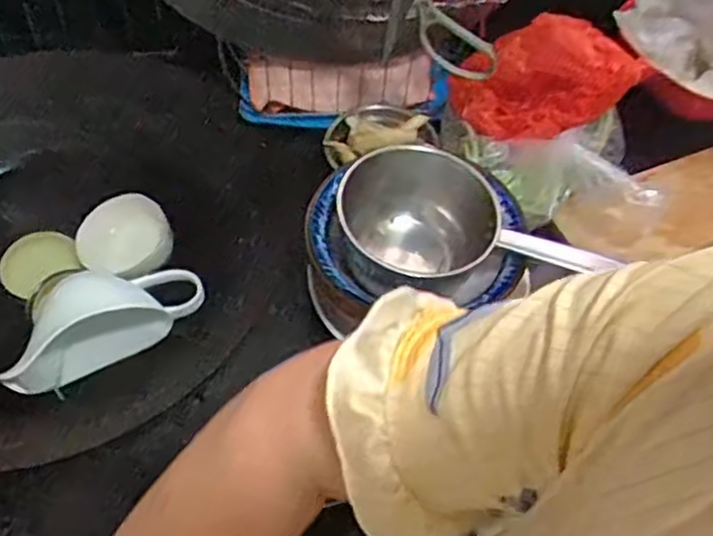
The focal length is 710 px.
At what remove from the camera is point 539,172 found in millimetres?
723

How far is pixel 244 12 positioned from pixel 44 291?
41.0cm

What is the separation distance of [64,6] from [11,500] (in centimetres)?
56.8

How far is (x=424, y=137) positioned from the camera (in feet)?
2.515

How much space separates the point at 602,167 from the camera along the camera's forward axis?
73.2cm

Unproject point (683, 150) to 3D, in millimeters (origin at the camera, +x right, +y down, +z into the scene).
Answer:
(355, -128, 761)

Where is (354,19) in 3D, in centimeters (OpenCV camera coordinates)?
(-0.3, -28.7, 81.1)

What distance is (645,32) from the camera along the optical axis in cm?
76.5

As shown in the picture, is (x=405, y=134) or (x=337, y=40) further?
(x=337, y=40)

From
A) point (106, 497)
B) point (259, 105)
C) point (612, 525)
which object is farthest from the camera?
point (259, 105)

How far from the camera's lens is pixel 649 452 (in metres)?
0.242

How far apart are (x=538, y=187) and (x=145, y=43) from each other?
506 mm

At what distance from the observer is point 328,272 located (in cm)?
63.8

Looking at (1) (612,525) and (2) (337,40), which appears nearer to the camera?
(1) (612,525)

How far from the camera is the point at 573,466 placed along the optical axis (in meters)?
0.265

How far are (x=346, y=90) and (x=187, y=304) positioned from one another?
318mm

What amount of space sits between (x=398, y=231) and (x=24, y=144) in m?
0.516

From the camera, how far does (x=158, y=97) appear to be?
0.852 meters

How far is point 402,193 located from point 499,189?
92mm

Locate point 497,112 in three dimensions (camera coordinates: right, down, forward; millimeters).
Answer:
(150, -166, 748)

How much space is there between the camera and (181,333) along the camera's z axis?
0.799 metres

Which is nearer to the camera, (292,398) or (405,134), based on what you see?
(292,398)

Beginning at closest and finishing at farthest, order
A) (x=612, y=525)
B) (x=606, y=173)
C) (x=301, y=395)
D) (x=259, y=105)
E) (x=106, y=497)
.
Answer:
(x=612, y=525)
(x=301, y=395)
(x=106, y=497)
(x=606, y=173)
(x=259, y=105)
